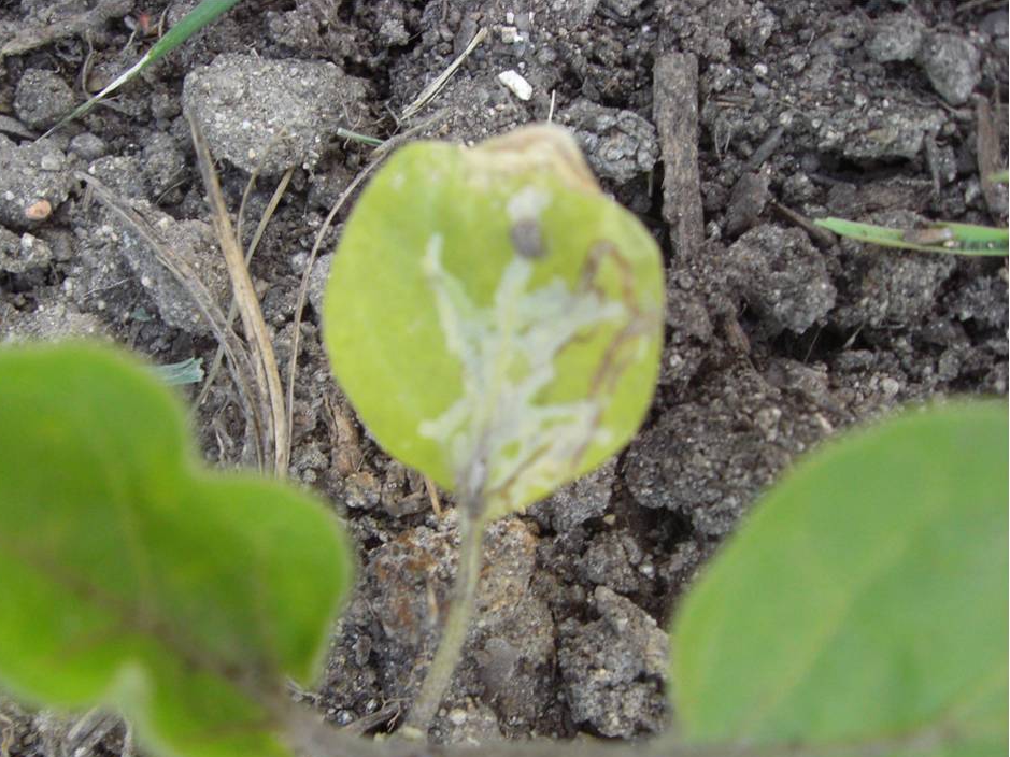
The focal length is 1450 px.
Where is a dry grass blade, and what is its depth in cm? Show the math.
Position in the image: (245, 306)
Edge pixels: (194, 117), (283, 474)
Size in pixels = √((283 − 194)² + (474 − 117)²) = 368 px
Actual size ≈ 4.3 cm
Depth = focal length × actual size / size in pixels = 1450 × 4.3 / 368 = 16.9 cm
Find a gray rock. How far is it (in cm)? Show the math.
Position in the image: (270, 109)
Edge pixels: (185, 106), (359, 112)
Size in pixels = √((359 − 185)² + (112 − 106)²) = 174 px
Actual size ≈ 2.1 cm
Depth = focal length × actual size / size in pixels = 1450 × 2.1 / 174 = 17.5 cm
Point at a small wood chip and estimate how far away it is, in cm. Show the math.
Position in the image: (680, 148)
Edge pixels: (673, 54), (687, 258)
Size in pixels = √((687 − 673)² + (258 − 54)²) = 204 px
Actual size ≈ 2.5 cm
Depth = focal length × actual size / size in pixels = 1450 × 2.5 / 204 = 17.8 cm
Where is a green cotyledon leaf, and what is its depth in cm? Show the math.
Position in the image: (496, 314)
Edge pixels: (458, 145), (534, 500)
Size in pixels = √((534 − 458)² + (500 − 145)²) = 363 px
Actual size ≈ 3.3 cm
Depth = focal length × actual size / size in pixels = 1450 × 3.3 / 363 = 13.2 cm
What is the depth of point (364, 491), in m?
0.17
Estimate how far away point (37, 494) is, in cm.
11.9
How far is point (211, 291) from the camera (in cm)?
17.3
